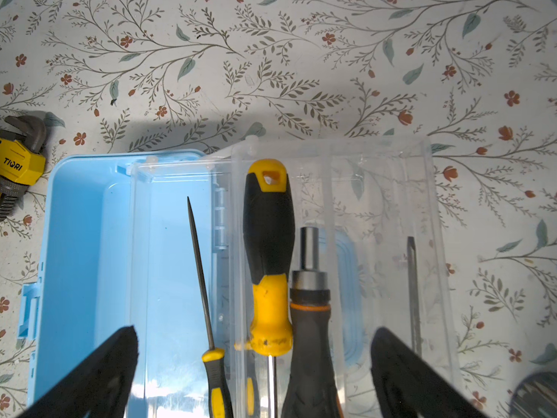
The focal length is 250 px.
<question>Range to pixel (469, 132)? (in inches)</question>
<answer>Depth: 11.9 inches.</answer>
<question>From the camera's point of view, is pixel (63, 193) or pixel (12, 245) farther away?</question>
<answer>That would be pixel (12, 245).</answer>
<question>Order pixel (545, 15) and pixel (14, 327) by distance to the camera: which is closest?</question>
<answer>Pretty sure it's pixel (14, 327).</answer>
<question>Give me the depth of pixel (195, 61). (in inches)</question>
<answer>It's 12.0 inches away.</answer>
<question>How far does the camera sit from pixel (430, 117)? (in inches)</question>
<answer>Approximately 11.9 inches.</answer>
